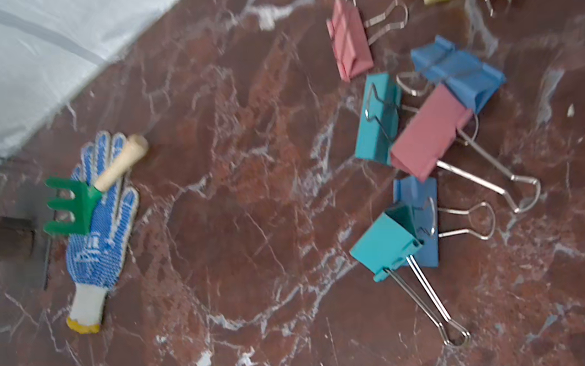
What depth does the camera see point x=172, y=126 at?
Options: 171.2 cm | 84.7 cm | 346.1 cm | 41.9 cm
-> 41.9 cm
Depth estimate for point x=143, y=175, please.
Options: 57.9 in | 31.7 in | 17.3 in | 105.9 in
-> 17.3 in
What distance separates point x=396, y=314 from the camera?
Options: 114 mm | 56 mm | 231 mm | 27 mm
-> 231 mm
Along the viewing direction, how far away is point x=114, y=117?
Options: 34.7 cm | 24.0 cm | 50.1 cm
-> 50.1 cm
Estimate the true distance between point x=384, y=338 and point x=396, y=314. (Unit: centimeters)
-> 1.7 cm
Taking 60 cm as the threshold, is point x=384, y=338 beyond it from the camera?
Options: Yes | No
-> No
